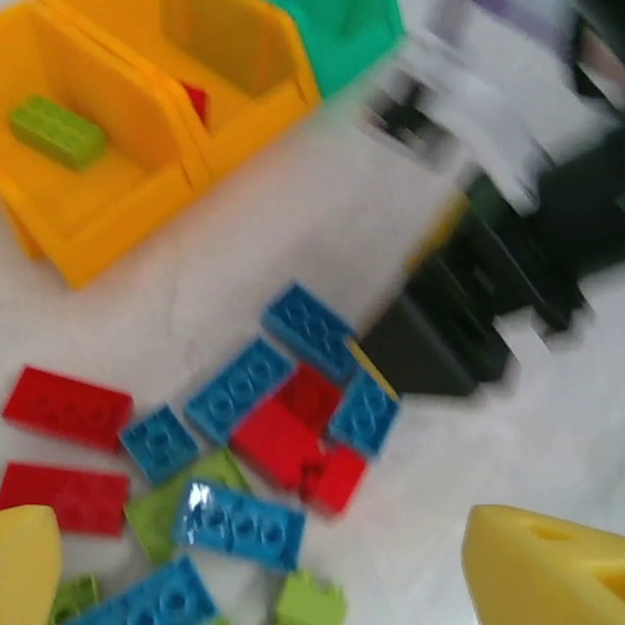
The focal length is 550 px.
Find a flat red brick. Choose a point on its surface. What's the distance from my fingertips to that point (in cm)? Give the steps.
Where the fingertips would meet: at (261, 535), depth ≈ 9.3 cm
Flat red brick: at (69, 405), depth ≈ 30.2 cm
Forward = object depth - fingertip depth = 30.2 - 9.3 = 20.9 cm
Right of the fingertips ≈ -10.4 cm
Down from the fingertips ≈ 0.8 cm
Distance = √(forward² + right² + down²) = √(20.9² + (-10.4)² + 0.8²) = 23.4 cm
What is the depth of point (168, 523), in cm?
28.7
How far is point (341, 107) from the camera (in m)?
0.47
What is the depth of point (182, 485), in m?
0.29
